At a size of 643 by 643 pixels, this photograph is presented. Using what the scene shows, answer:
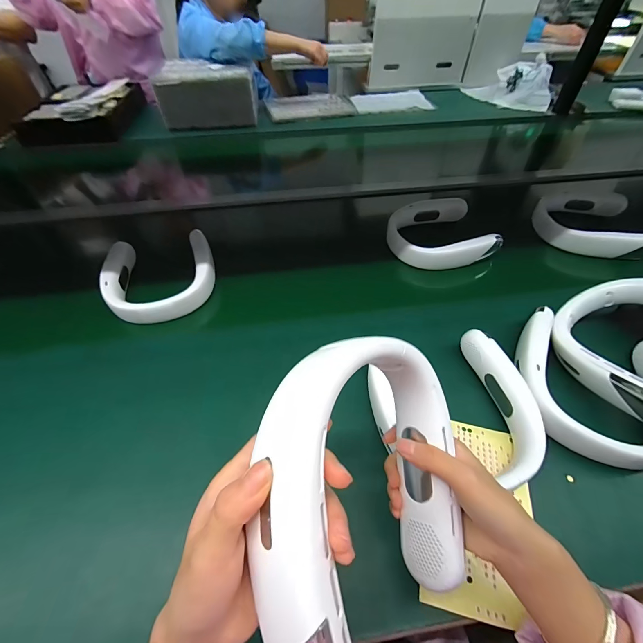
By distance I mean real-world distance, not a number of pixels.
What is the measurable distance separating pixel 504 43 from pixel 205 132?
1.264 metres

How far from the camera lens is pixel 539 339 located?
17.00 inches

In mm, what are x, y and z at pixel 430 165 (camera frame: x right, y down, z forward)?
(594, -848, 1715)

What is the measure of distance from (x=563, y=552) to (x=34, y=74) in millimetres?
2212

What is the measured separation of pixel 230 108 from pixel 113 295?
0.915 m

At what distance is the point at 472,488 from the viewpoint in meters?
0.232

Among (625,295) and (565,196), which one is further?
(565,196)

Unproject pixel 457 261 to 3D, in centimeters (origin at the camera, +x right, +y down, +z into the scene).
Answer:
(26.8, -11.7, 61.8)

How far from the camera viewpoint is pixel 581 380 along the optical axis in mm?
422

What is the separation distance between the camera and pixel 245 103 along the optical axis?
3.610ft

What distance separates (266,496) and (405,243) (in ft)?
1.826

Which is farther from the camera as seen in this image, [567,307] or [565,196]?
[565,196]

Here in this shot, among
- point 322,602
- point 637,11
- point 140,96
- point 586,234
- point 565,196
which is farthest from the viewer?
point 637,11

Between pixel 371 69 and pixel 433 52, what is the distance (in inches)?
10.38

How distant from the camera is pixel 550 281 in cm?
74.9

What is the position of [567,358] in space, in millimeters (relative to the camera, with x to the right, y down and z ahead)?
(344, 52, 441)

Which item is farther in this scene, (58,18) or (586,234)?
(58,18)

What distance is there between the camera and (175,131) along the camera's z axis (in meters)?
1.121

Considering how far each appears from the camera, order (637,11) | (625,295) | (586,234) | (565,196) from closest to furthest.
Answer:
(625,295) → (586,234) → (565,196) → (637,11)

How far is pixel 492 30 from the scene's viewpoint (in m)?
1.264

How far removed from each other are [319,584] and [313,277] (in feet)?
1.644

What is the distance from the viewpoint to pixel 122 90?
1218 millimetres

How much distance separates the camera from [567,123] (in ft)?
3.886
